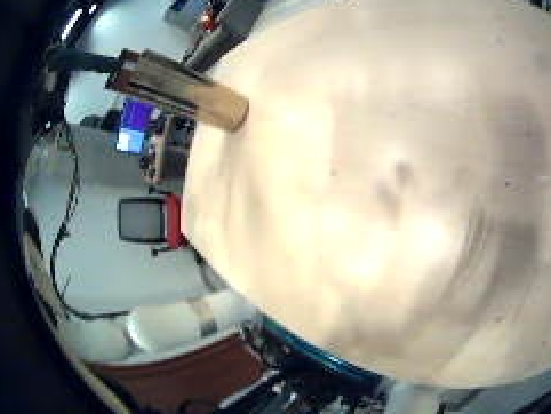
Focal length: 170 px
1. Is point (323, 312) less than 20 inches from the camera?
Yes.
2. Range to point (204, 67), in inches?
The distance between the lens and point (204, 67) is 103.5 inches.
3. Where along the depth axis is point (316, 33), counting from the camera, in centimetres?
Seen from the camera, point (316, 33) lies at a depth of 25.9 centimetres.
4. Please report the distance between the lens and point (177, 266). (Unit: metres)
Point (177, 266) is at a depth of 2.004 metres.
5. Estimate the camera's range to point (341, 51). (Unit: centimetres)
In camera coordinates, point (341, 51) has a depth of 22.0 centimetres.
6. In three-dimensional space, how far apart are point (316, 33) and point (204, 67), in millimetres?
The distance separating point (316, 33) and point (204, 67) is roughly 3594 millimetres.
